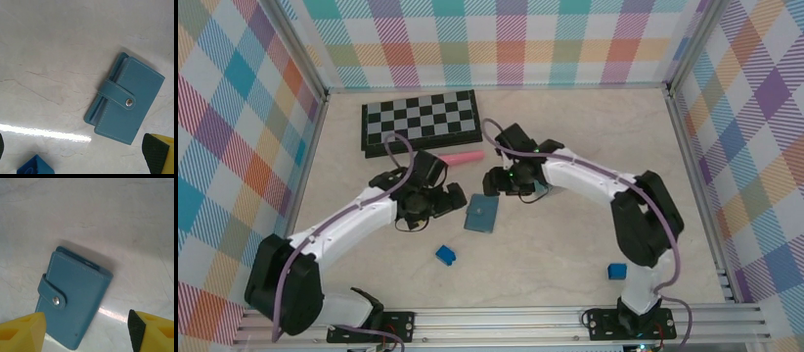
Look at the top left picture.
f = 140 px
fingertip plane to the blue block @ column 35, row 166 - 0.04 m
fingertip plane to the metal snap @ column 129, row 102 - 0.08 m
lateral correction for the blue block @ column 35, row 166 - Left
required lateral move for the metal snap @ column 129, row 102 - Right
